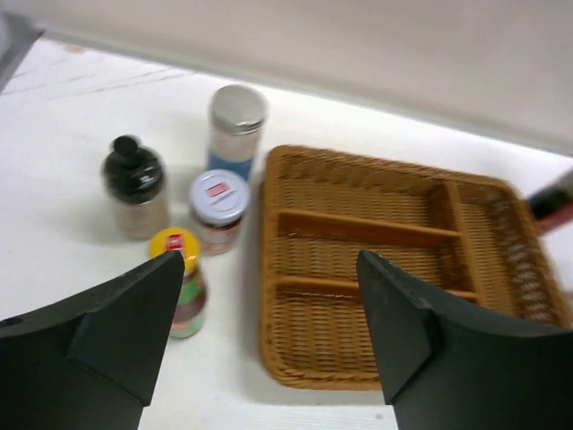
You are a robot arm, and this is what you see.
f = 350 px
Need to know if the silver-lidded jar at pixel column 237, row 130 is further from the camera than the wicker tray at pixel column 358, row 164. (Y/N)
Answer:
N
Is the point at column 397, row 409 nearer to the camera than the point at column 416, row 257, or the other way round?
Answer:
the point at column 397, row 409
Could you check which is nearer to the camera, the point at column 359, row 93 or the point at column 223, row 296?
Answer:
the point at column 223, row 296
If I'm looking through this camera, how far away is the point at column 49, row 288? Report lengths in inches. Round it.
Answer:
approx. 15 inches
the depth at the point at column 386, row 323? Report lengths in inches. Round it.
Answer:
approx. 4 inches
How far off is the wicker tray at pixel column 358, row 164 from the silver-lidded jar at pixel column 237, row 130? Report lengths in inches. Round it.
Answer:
approx. 8 inches
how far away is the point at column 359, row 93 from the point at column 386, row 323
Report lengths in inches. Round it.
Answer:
approx. 24 inches
